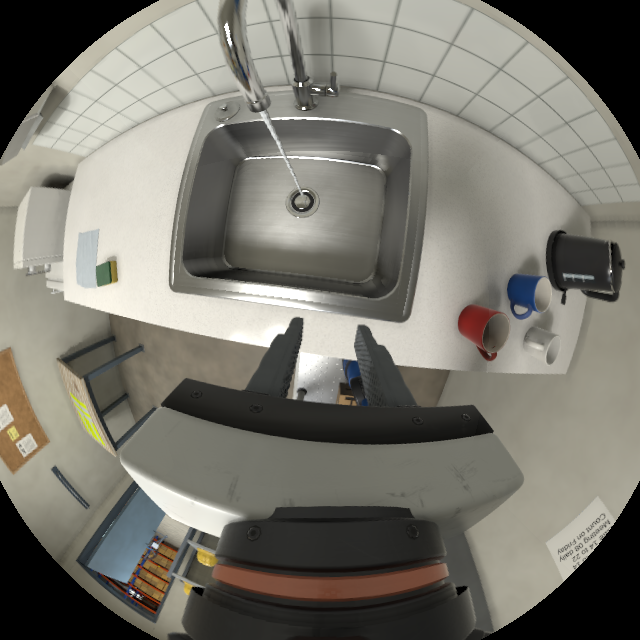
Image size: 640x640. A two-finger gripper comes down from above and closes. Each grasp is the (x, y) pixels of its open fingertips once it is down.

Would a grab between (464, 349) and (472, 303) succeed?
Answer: No

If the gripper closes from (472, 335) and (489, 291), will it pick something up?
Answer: No

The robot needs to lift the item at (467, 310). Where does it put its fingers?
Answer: [[478, 349], [495, 307]]

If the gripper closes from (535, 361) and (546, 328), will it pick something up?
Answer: Yes

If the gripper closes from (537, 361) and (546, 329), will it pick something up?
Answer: Yes

